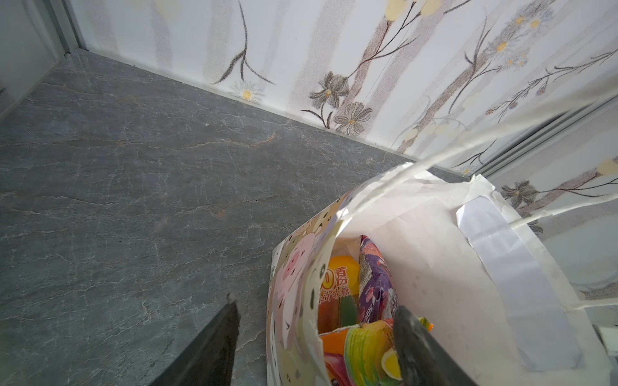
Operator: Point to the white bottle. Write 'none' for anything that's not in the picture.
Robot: none
